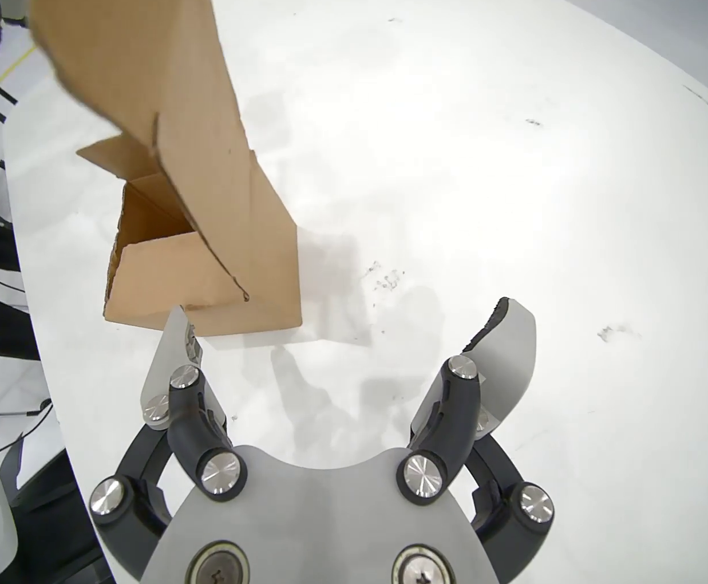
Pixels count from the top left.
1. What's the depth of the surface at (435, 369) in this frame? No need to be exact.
Approximately 17 centimeters.
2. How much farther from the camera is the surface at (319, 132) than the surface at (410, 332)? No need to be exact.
Roughly 5 centimeters farther from the camera.
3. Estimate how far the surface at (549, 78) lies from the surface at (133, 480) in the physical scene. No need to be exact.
The distance is about 35 centimeters.
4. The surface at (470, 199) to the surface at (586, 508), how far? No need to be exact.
About 19 centimeters.
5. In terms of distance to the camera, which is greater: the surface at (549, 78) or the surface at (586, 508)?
The surface at (549, 78) is the farther one.
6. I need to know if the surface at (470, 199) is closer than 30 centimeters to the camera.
yes
